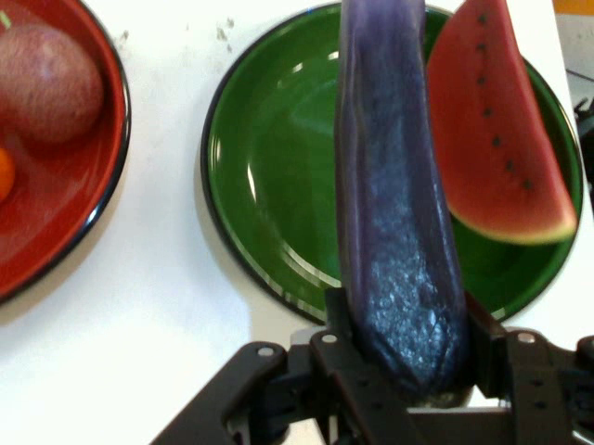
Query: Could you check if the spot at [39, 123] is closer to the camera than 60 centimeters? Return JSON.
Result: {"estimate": true}
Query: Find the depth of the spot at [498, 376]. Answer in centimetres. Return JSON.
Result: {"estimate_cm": 14.1}
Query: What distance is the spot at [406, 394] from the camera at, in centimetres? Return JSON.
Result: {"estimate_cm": 14.9}
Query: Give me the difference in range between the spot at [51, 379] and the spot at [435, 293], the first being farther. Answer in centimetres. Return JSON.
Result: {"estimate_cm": 14.5}
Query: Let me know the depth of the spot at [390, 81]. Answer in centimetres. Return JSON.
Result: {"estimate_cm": 17.6}
